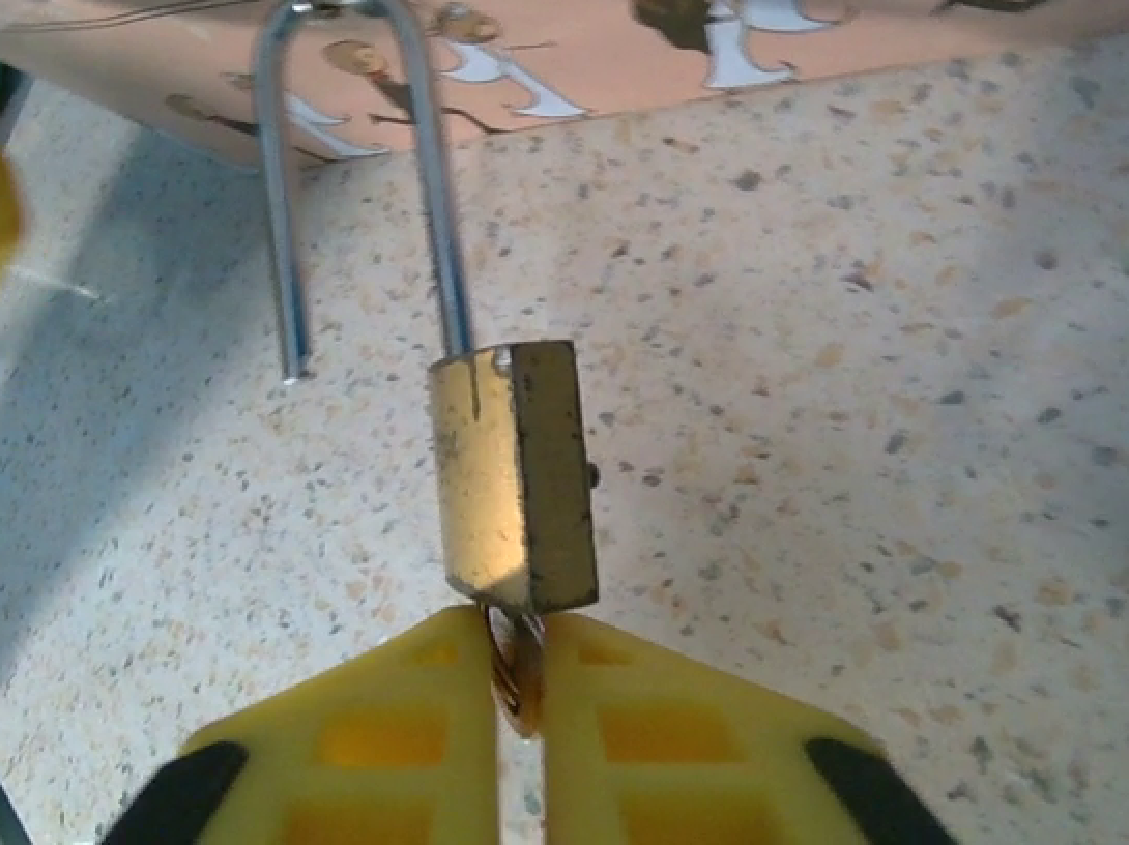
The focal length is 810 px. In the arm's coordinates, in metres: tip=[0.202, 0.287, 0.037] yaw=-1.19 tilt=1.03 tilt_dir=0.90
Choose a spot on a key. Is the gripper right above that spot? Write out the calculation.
Key: pixel (512, 669)
Where the gripper would land: (647, 660)
Offset right in the image ~ 0.002 m
Offset up in the image ~ -0.001 m
Image right, in the arm's axes = (cos(yaw), sin(yaw)) = (cos(-1.19), sin(-1.19)) = (0.372, -0.928)
Image up, in the arm's axes = (-sin(yaw), cos(yaw)) = (0.928, 0.372)
Move = offset right * image right + offset up * image up = 0.002 * (0.372, -0.928) + (-0.001) * (0.928, 0.372) = (0.000, -0.002) m
Goal = tip + move = (0.202, 0.287) + (0.000, -0.002) = (0.202, 0.285) m
Distance to move = sqrt(0.000**2 + (-0.002)**2) = 0.002 m
Lined up (within 0.02 m)? 0.002 < 0.02, so yes
